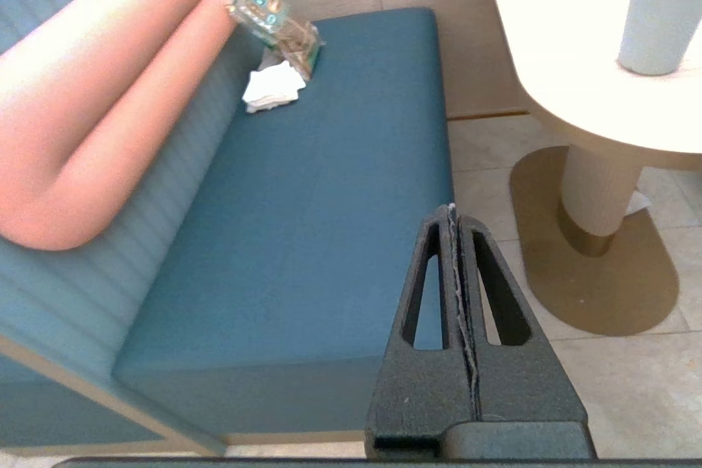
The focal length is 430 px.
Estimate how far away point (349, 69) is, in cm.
113.5
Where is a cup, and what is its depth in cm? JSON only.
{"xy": [663, 20], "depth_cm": 39.3}
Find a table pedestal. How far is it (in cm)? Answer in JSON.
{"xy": [597, 260], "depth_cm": 118.5}
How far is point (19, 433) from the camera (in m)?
0.839
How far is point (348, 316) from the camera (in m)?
0.625
